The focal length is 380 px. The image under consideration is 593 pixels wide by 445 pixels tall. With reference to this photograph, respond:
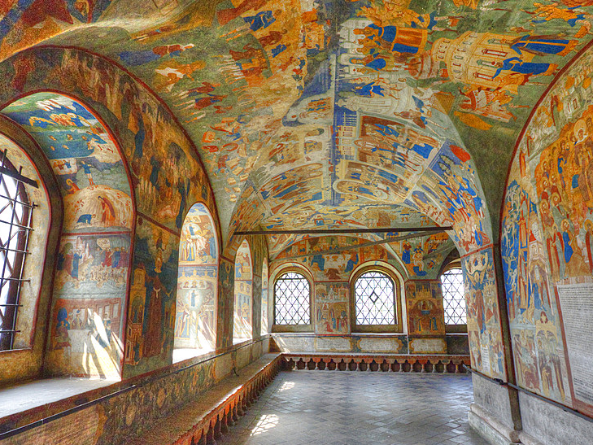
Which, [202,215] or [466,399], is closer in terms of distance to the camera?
[202,215]

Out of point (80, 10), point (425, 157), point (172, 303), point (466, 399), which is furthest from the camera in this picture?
point (466, 399)

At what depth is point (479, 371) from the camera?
8.31 m

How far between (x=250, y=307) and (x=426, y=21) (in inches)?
452

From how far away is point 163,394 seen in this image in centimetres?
611

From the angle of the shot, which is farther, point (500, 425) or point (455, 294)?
point (455, 294)

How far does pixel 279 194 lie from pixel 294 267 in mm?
7954

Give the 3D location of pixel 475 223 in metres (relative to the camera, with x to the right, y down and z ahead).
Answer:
(3.76, 0.02, 8.10)

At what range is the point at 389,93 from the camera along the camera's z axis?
6.86m

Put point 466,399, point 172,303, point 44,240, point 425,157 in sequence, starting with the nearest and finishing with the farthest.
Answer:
point 44,240 < point 172,303 < point 425,157 < point 466,399

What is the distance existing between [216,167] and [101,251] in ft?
12.4

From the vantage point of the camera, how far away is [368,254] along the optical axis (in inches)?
714

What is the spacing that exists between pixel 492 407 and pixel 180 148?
25.7ft

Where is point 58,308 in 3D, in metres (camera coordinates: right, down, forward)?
(-3.33, 1.20, 5.15)

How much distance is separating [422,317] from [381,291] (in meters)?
2.33

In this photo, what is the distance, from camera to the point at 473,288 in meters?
8.49

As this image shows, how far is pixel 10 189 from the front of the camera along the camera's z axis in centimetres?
477

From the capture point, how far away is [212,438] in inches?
259

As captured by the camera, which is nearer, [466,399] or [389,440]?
[389,440]

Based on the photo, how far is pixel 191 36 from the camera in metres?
4.94

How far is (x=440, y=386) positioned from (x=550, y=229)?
8934mm

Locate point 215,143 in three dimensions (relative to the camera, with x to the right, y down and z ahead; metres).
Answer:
(-1.72, -1.66, 7.91)

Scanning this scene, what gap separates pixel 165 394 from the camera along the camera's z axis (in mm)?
6199
